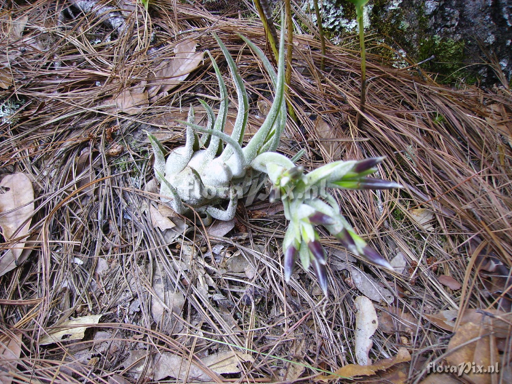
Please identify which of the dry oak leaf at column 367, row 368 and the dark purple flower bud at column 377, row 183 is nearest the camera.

dark purple flower bud

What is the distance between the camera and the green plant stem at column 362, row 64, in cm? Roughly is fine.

33

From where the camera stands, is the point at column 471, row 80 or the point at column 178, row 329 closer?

point at column 178, row 329

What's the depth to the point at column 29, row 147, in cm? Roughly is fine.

38

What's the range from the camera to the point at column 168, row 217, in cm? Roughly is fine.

36

